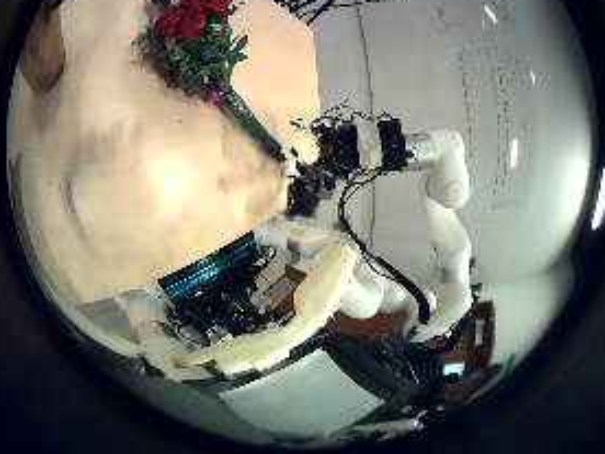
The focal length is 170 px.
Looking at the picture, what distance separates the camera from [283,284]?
1.89 m

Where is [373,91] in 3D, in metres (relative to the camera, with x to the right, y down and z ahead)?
(0.480, -0.816, 0.752)

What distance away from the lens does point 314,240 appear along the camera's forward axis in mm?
478

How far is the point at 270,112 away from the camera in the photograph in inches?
15.72

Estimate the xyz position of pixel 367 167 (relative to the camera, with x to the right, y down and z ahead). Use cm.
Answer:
(9.5, -8.0, 22.3)

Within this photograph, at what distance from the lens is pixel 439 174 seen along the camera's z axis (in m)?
0.25

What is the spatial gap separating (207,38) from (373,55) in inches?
44.16

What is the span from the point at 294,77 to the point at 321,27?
92.5 centimetres

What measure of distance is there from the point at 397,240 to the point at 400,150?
122.3cm

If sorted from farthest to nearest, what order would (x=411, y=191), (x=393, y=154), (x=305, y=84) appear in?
1. (x=411, y=191)
2. (x=305, y=84)
3. (x=393, y=154)

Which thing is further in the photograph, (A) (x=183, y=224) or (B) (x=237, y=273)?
(B) (x=237, y=273)

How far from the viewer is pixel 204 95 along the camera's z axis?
0.23 meters

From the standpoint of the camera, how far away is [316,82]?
526 mm

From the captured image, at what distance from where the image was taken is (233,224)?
16.92 inches

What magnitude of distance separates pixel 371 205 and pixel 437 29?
1.34 meters

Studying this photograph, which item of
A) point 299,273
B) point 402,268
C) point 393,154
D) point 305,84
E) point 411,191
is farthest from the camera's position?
point 299,273

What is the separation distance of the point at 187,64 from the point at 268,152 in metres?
0.33

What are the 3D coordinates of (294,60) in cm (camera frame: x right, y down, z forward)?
(-3.4, -57.5, 38.2)

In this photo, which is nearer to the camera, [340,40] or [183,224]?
[183,224]

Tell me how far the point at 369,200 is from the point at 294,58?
3.535 feet

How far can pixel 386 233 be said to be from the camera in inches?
50.18

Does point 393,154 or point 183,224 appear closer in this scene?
point 393,154

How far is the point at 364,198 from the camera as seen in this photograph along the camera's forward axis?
1228 mm
